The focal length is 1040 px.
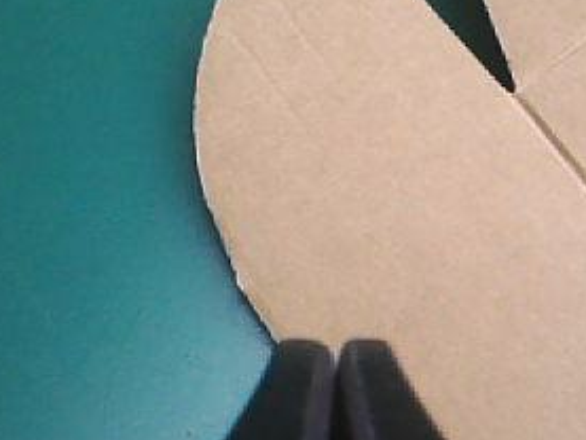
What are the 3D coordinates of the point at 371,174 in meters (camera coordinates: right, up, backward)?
(0.023, 0.013, -0.300)

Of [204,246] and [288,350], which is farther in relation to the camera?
[204,246]

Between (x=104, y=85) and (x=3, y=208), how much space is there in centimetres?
5.1

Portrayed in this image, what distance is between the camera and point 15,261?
324 mm

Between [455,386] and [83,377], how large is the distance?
0.359 feet

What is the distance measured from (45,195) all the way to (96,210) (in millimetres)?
17

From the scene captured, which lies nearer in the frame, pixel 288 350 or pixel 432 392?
pixel 288 350

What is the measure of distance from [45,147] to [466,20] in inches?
5.72

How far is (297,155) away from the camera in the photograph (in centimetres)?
31.5

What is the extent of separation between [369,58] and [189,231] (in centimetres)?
7.8

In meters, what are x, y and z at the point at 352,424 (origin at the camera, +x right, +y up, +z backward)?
(0.006, -0.019, -0.100)

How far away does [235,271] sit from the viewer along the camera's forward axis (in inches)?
12.82

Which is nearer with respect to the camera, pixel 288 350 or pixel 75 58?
pixel 288 350

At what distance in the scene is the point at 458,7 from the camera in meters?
0.350

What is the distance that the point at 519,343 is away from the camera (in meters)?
0.271

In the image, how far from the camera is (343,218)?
0.993ft

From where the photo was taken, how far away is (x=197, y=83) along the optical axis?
0.343 m

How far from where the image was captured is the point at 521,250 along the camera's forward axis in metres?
0.274

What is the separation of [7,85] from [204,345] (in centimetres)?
10.9

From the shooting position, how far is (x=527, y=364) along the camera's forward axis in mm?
269

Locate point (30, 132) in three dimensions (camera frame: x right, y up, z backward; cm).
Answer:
(-8.4, 2.8, -33.8)
